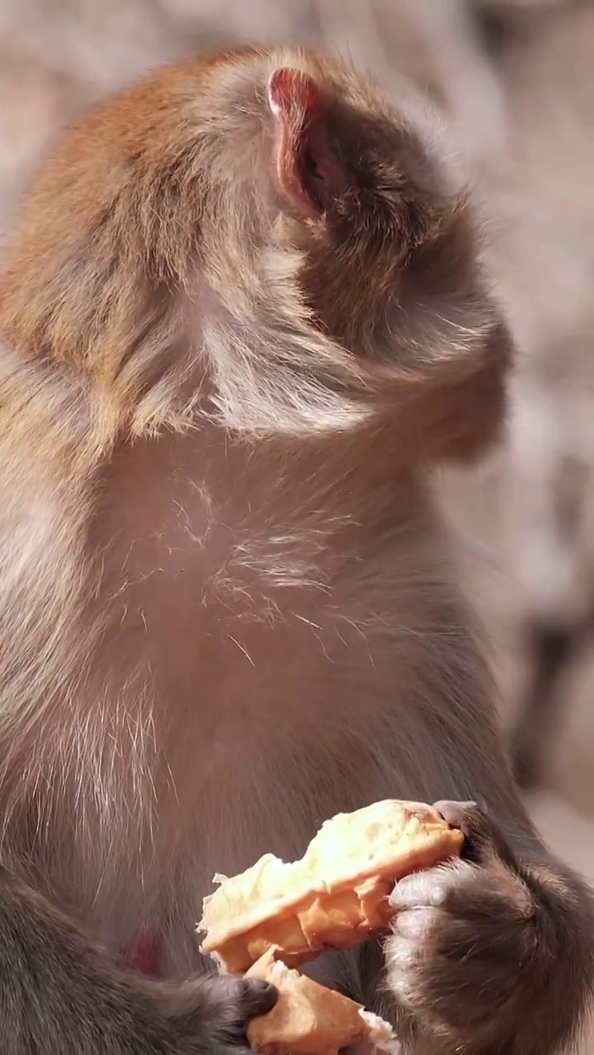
Tell me the distance from the camera to the piece of bread at pixel column 323, row 886. 50.1 cm
Looking at this photo, is pixel column 497, row 867 farther from the camera than pixel column 380, row 698? (yes/no) no
What distance is pixel column 82, row 794 from the camera at? 58.0 cm
Is pixel column 69, row 479 out past 70 cm from the camera? (yes/no) no
